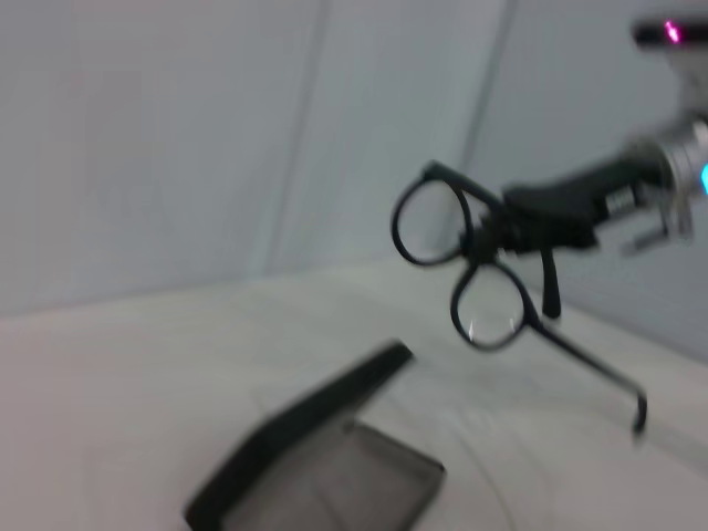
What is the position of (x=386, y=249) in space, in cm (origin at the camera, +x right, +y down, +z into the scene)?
(5.1, -2.5, 86.1)

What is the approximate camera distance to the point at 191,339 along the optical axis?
0.50 metres

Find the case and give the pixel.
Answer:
(322, 448)

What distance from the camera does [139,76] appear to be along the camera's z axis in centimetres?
48.6

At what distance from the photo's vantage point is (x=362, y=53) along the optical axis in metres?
0.69

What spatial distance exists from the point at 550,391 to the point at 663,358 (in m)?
0.24

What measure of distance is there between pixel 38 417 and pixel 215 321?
0.18m

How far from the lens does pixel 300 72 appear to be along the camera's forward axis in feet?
2.04

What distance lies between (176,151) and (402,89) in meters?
0.33

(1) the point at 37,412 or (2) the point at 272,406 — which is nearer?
(1) the point at 37,412

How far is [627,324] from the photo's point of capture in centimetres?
83.7

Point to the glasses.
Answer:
(457, 297)

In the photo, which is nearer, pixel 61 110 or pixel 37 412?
pixel 37 412

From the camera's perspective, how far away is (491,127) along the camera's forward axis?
929 millimetres

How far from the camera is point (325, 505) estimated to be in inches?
13.76

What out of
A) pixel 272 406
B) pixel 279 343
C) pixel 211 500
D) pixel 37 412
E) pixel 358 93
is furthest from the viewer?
pixel 358 93

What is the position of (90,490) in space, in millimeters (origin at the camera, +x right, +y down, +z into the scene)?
(-123, 107, 327)

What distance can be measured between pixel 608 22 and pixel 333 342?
1.836ft

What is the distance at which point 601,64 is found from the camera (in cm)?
84.1
